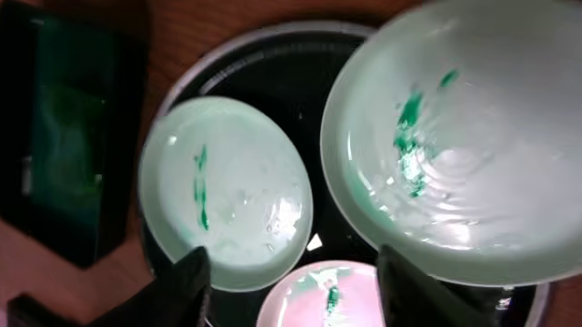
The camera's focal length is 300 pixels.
In this image, which is closer: the point at (392, 272) or the point at (441, 102)?
the point at (392, 272)
How far away from the viewer does the point at (408, 305) sit? Report lengths in centimeters.
7.1 centimeters
Is the point at (150, 249) nearer than 60 centimeters to the camera or not?
yep
closest to cam between the point at (256, 193) and the point at (474, 281)?
the point at (474, 281)
From this vantage point, how far off is the point at (496, 77)? Report lengths in centimeters.
18.1 centimeters
what's the real distance the point at (496, 77) to the point at (256, 193)
Report lengths in centimeters.
20.7 centimeters
